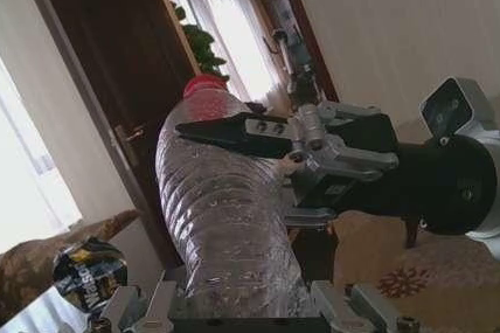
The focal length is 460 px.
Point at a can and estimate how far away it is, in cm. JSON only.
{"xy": [91, 273], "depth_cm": 61.8}
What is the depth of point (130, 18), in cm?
261.5
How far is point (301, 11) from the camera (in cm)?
245.2
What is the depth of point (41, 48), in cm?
236.9
